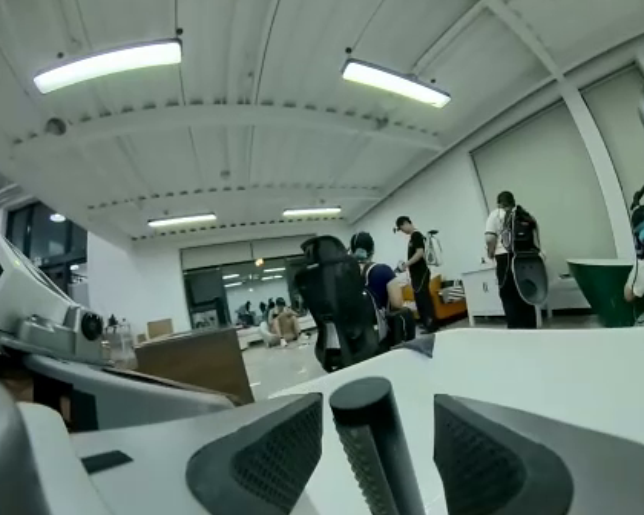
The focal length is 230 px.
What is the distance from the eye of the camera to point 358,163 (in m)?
3.93

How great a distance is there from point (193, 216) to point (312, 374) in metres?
3.38

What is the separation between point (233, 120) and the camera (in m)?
2.28

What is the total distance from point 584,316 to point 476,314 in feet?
4.51

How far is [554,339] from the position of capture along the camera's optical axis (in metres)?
0.42

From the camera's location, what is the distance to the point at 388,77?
1766 millimetres

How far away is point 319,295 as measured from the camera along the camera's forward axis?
1401mm

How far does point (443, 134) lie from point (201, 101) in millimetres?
3266

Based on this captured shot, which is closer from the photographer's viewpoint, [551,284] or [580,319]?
[580,319]

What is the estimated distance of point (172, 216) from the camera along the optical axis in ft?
13.18

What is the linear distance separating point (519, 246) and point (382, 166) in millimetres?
3053

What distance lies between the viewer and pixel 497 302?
2.27 metres

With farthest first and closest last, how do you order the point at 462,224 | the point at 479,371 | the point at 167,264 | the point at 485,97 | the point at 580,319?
the point at 167,264, the point at 462,224, the point at 485,97, the point at 580,319, the point at 479,371

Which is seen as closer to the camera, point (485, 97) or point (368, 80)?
point (368, 80)

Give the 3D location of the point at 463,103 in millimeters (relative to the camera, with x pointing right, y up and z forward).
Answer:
(1754, 2122, 2445)

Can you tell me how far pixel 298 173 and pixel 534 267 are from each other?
12.201 feet

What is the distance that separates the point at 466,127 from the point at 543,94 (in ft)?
3.78

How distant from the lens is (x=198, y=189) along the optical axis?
12.739 feet

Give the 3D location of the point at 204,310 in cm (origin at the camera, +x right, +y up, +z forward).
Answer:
(-278.5, -117.6, 526.6)

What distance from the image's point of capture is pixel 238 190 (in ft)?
13.81

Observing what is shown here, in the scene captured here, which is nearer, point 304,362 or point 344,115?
point 344,115

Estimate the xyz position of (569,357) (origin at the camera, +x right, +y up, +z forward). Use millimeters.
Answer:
(621, -247, 347)

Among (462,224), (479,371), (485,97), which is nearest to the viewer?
(479,371)
